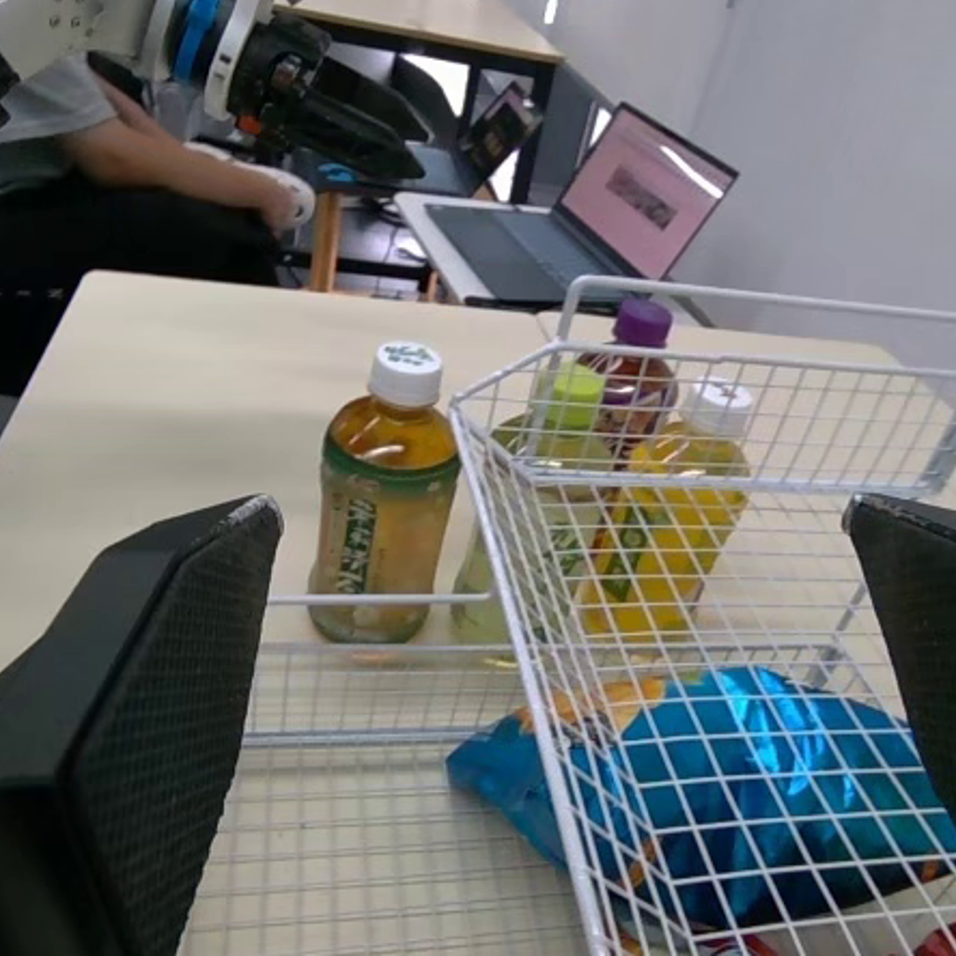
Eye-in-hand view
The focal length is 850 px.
- What distance is there between the yellow bottle at (657, 552) and the white cap at (408, 369)?
(a) 8.6in
(b) 5.5in
(c) 21.4in
(d) 13.6in
- b
- How broad is the white cap at (408, 369)?
(a) 4.4in
(b) 0.5in
(c) 1.1in
(d) 2.2in
- c
- Compare the depth of the yellow bottle at (657, 552) and the laptop at (647, 190). Which is farther?
(a) the yellow bottle
(b) the laptop
- b
